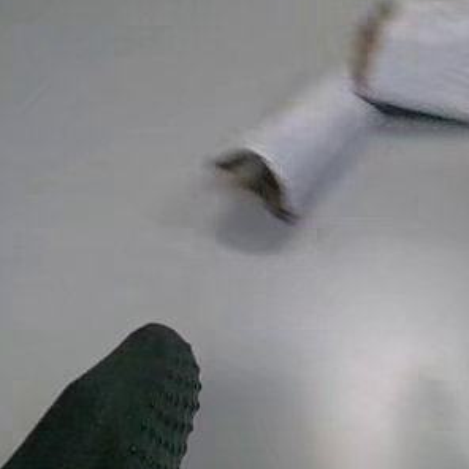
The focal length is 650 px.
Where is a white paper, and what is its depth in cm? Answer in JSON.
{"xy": [305, 144], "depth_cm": 26.3}
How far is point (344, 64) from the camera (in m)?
0.324
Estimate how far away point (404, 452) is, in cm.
19.1
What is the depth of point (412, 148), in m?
0.284
